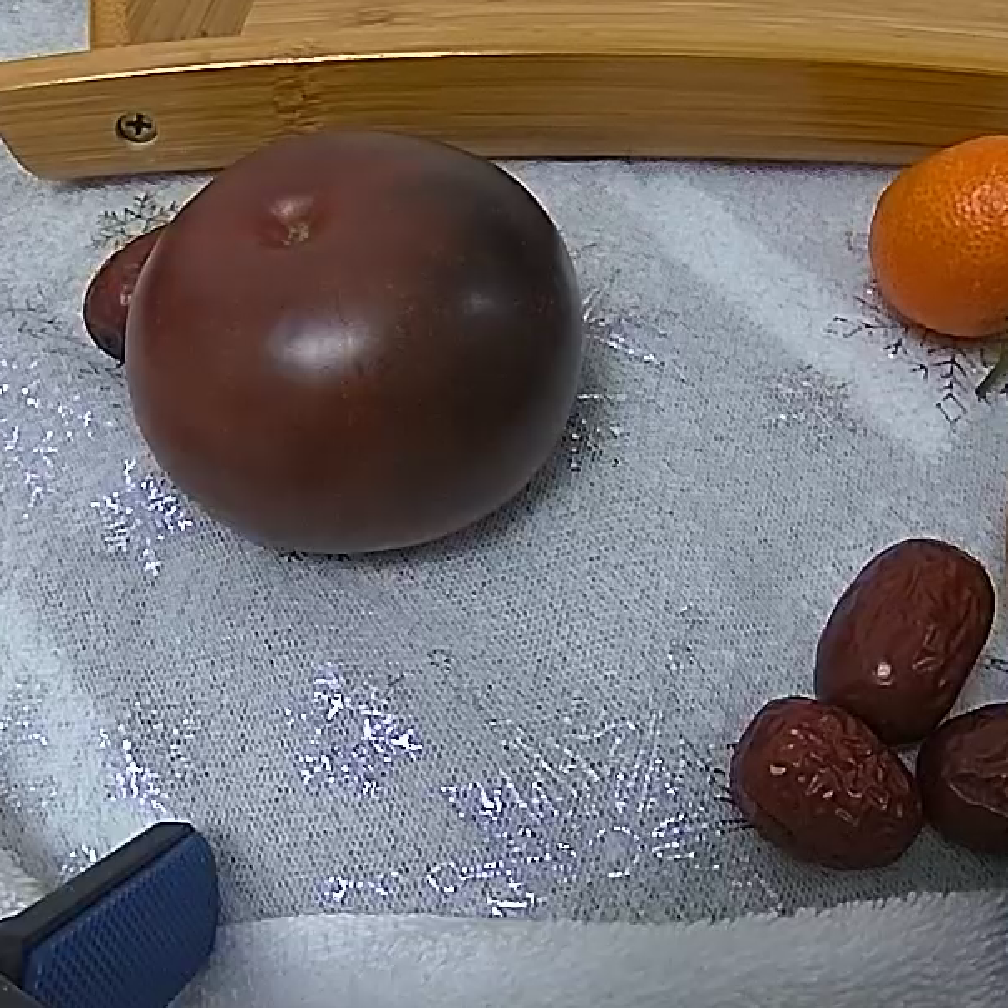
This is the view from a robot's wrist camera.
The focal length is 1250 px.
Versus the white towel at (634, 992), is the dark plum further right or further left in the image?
Left
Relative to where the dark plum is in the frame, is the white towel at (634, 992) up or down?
Down
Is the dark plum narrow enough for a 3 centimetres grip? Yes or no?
No
